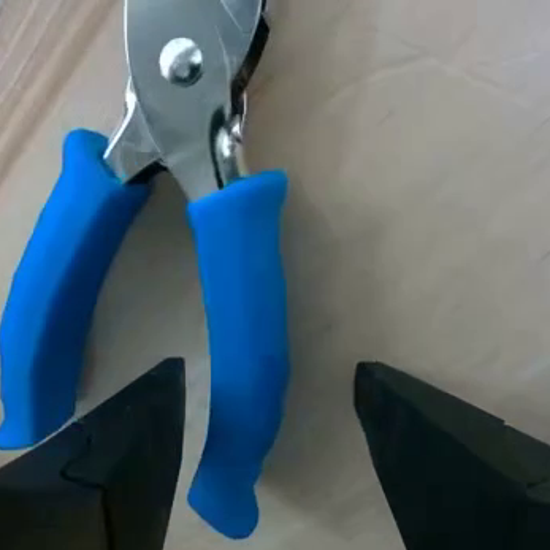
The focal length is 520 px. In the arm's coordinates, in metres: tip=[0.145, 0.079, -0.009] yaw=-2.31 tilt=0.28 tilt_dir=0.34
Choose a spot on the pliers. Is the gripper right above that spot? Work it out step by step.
Pliers: pixel (194, 38)
Spot straight below the gripper: (275, 379)
Error right in the picture ≈ -0.008 m
Error up in the picture ≈ 0.061 m
Picture right, in the arm's axes = (cos(yaw), sin(yaw)) = (cos(-2.31), sin(-2.31)) = (-0.674, -0.739)
Picture up, in the arm's axes = (-sin(yaw), cos(yaw)) = (0.739, -0.674)
Move = error right × picture right + error up × picture up = -0.008 × (-0.674, -0.739) + 0.061 × (0.739, -0.674) = (0.050, -0.035) m
Target = tip + move = (0.145, 0.079) + (0.050, -0.035) = (0.195, 0.044) m
Length of the move = √(0.050² + (-0.035)²) = 0.061 m
Lined up (within 0.02 m)? 0.061 ≥ 0.02, so no
